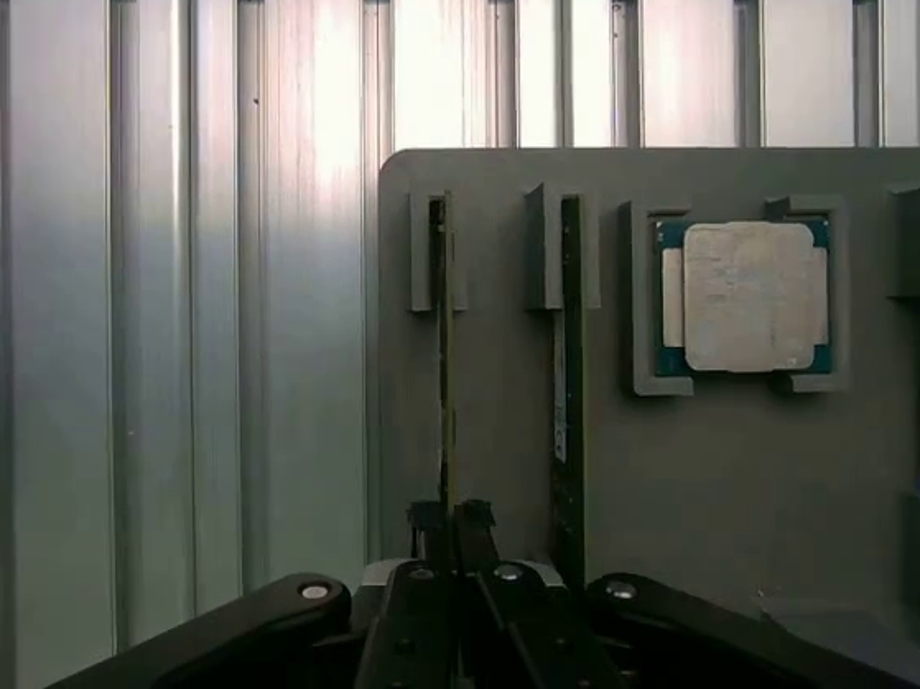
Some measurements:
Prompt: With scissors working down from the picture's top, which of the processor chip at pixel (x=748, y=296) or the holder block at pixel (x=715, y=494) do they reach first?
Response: The processor chip.

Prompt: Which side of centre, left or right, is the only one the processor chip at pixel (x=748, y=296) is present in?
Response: Right.

